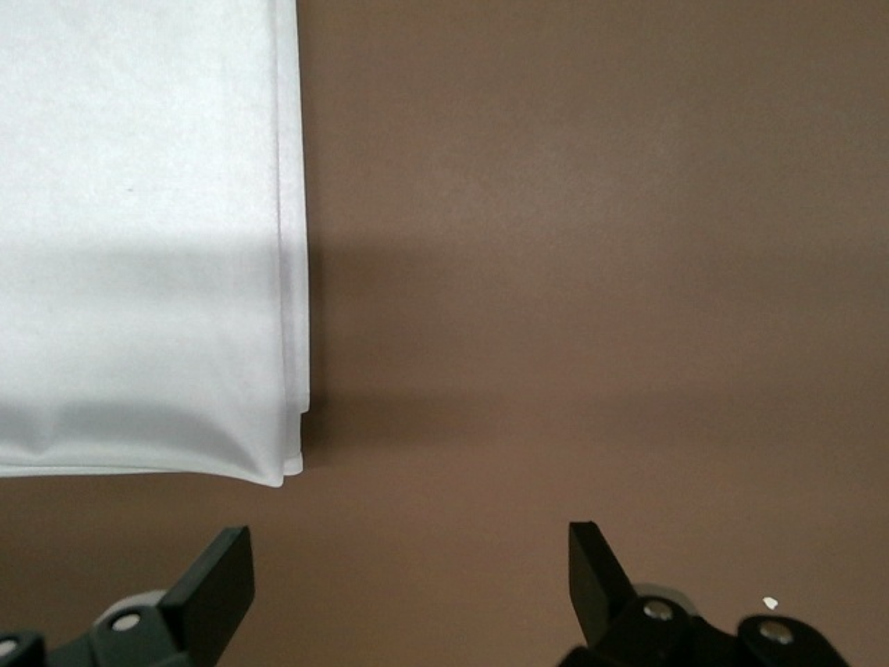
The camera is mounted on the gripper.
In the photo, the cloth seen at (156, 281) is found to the left of the gripper.
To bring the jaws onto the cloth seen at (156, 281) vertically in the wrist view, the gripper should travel 7.4cm up.
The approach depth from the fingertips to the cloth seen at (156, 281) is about 13.3cm.
